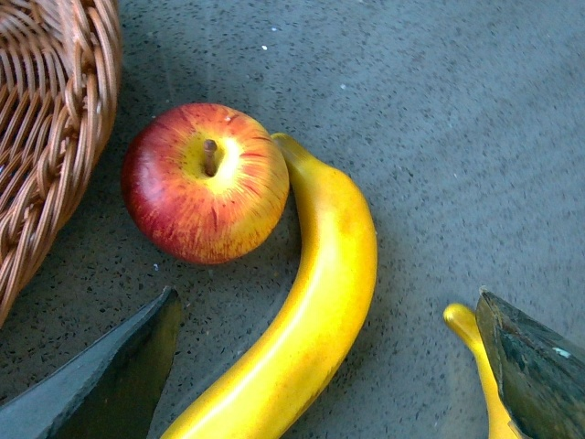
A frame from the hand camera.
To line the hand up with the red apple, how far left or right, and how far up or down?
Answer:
Left 0.043m, then up 0.010m
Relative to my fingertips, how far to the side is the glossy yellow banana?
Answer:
Right 0.014m
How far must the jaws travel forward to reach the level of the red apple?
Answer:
0.058m
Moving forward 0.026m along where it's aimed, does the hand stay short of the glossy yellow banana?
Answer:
Yes
